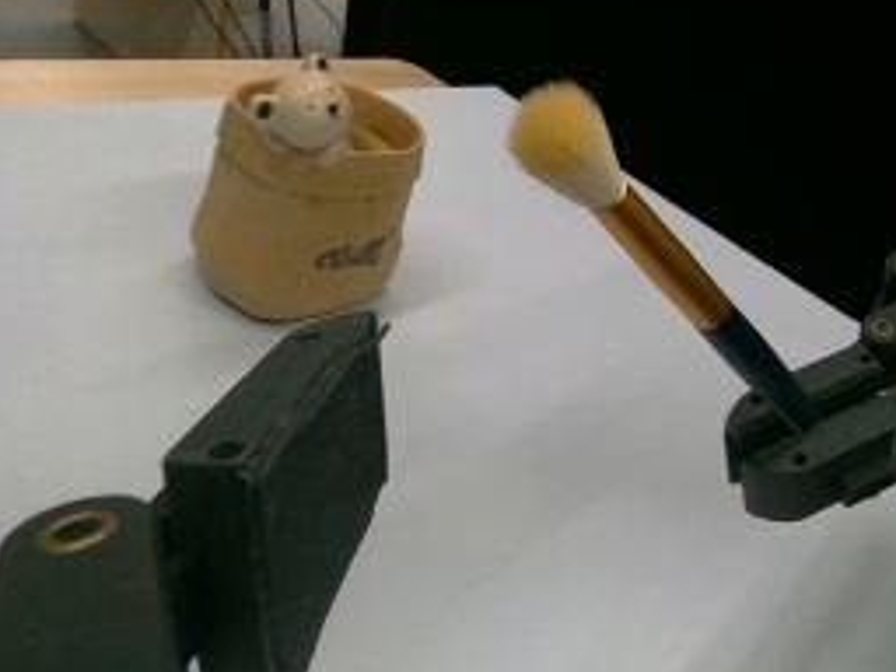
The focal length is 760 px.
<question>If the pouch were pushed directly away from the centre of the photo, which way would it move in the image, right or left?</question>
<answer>left</answer>
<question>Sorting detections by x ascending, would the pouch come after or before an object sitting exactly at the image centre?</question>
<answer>before</answer>
